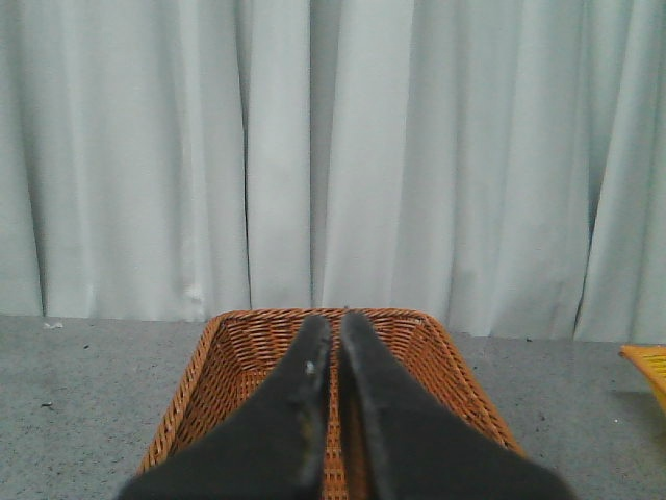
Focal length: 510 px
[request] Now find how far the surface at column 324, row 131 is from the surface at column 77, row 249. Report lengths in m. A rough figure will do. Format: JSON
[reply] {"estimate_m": 0.36}
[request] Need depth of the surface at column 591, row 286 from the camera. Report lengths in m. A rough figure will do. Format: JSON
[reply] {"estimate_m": 0.66}
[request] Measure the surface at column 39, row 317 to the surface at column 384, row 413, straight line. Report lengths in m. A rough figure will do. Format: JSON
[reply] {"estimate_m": 0.75}
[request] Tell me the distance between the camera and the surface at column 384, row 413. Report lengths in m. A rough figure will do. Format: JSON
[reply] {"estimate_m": 0.07}
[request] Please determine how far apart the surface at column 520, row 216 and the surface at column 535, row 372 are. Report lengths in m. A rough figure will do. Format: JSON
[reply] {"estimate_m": 0.18}
